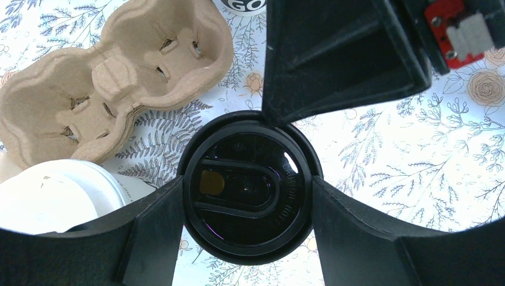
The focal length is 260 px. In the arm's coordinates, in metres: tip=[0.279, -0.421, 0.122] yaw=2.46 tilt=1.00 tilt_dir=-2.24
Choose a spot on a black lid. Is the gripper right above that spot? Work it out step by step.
Black lid: pixel (249, 162)
Spot straight below the gripper: (250, 177)
Error right in the image ≈ 0.000 m
Error up in the image ≈ 0.008 m
Image right, in the arm's axes = (cos(yaw), sin(yaw)) = (cos(2.46), sin(2.46)) = (-0.777, 0.630)
Image up, in the arm's axes = (-sin(yaw), cos(yaw)) = (-0.630, -0.777)
Move = error right · image right + error up · image up = 0.000 · (-0.777, 0.630) + 0.008 · (-0.630, -0.777) = (-0.005, -0.006) m
New position = tip + move = (0.279, -0.421) + (-0.005, -0.006) = (0.274, -0.427) m
Length of the move = √((-0.005)² + (-0.006)²) = 0.008 m
Lined up (within 0.02 m)? 0.008 < 0.02, so yes
